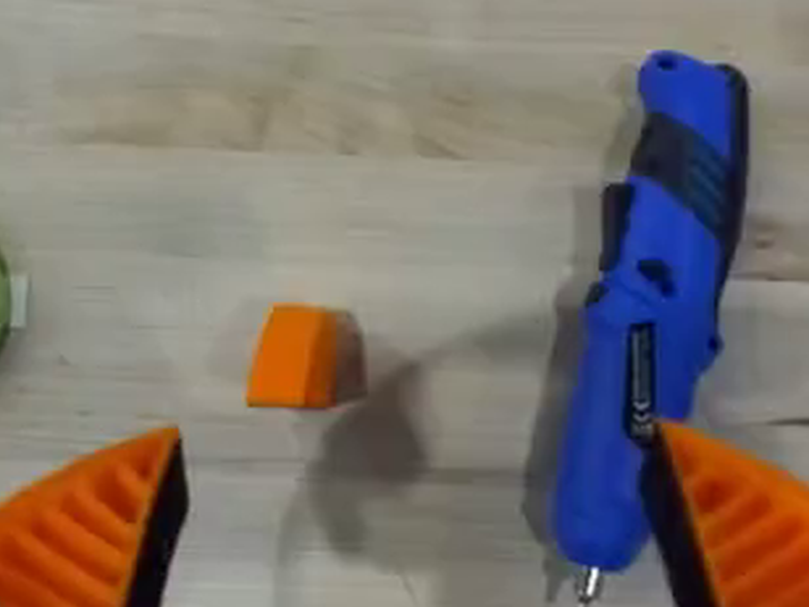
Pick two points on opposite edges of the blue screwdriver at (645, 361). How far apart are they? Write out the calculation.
Real span ≈ 20.1 cm
Opposite edges: (610, 572), (697, 62)
Apparent span = √((697 − 610)² + (572 − 62)²) = 517 px
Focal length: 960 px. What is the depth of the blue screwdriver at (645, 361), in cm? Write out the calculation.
Depth = focal length × real span ÷ apparent span = 960 × 20.1 ÷ 517 = 37.3 cm
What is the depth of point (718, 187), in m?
0.370
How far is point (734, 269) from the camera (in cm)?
40.5
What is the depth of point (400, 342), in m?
0.409
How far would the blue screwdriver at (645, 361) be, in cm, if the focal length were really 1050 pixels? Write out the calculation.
Depth = focal length × real span ÷ apparent span = 1050 × 20.1 ÷ 517 = 40.8 cm
